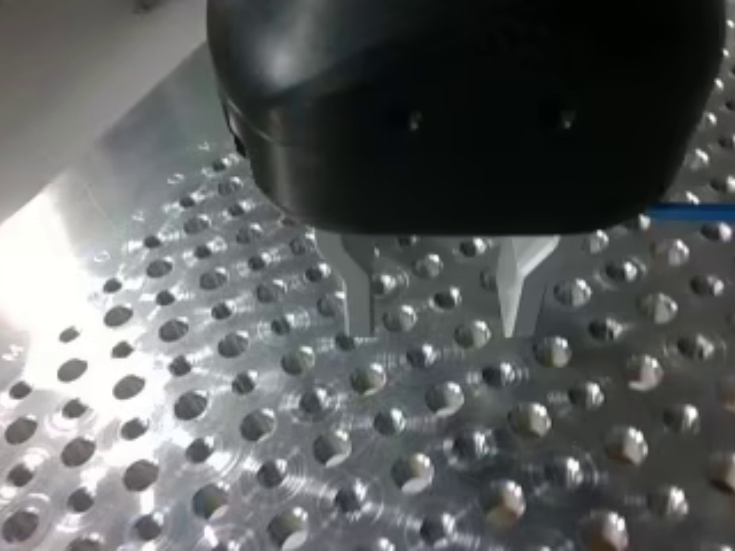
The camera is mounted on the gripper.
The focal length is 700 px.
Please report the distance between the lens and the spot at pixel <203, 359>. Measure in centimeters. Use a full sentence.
The depth of the spot at pixel <203, 359> is 18.5 centimeters.
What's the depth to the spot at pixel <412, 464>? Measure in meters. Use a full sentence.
The spot at pixel <412, 464> appears at a camera distance of 0.151 meters.
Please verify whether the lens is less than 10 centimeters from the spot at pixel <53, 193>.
No
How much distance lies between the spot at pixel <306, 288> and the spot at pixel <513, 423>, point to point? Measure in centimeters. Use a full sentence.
As the crow flies, the spot at pixel <306, 288> to the spot at pixel <513, 423> is 7.2 centimeters.
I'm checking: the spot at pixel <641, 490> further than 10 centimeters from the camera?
Yes
